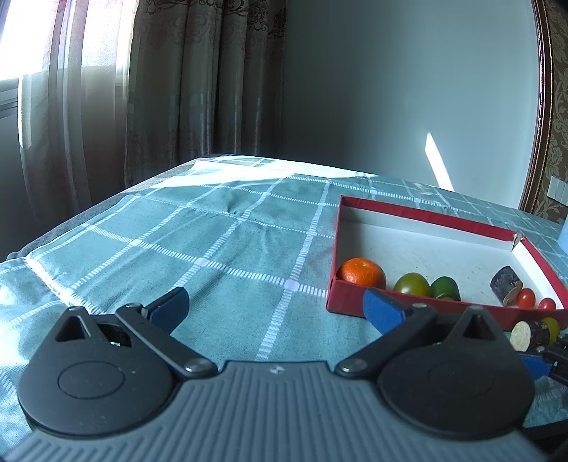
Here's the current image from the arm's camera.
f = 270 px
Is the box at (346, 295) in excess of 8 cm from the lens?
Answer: Yes.
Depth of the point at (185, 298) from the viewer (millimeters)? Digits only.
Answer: 127
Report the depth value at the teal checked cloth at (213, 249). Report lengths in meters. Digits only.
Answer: 0.276
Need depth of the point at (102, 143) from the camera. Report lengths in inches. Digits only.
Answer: 24.9
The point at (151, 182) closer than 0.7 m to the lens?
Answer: Yes.
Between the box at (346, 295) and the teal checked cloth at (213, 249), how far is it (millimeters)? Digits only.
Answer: 149
